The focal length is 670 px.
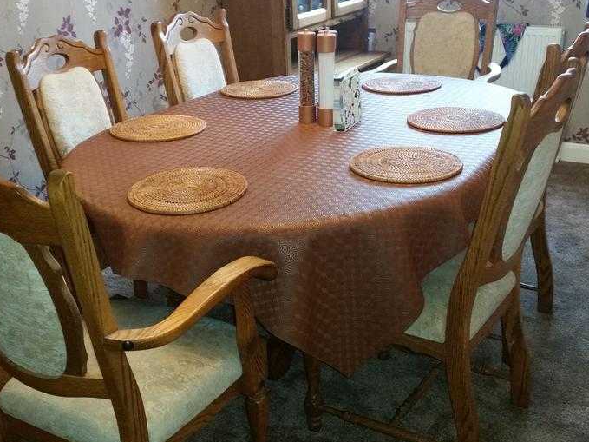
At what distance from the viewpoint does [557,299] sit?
90.8 inches

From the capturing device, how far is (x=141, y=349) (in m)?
1.05

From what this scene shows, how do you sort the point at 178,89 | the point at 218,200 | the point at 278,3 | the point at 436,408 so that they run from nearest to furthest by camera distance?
the point at 218,200
the point at 436,408
the point at 178,89
the point at 278,3

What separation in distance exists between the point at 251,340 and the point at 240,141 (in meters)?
0.67

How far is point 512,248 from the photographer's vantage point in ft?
4.86

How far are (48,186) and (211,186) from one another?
597 millimetres

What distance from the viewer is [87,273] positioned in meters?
0.98

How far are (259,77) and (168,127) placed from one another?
1.37 metres

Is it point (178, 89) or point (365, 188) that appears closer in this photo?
point (365, 188)

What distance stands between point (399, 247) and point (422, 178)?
0.21m

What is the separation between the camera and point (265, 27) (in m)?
3.10

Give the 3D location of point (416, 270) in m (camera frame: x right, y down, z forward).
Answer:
(0.25, 0.10, 1.39)

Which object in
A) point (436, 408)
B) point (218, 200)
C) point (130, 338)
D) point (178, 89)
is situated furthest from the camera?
point (178, 89)

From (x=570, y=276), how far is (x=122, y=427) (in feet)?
6.07

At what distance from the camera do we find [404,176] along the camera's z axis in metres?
1.48

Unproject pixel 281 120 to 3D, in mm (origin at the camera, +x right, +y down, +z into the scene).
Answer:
(-39, -303, 2001)

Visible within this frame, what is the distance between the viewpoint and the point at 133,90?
9.78 ft

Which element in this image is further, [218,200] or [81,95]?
[81,95]

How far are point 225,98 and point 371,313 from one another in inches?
46.6

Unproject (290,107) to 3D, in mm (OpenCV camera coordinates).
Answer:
(-14, -366, 2142)

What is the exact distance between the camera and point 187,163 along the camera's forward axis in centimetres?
165

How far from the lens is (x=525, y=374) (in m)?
1.74

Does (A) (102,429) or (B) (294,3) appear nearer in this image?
(A) (102,429)
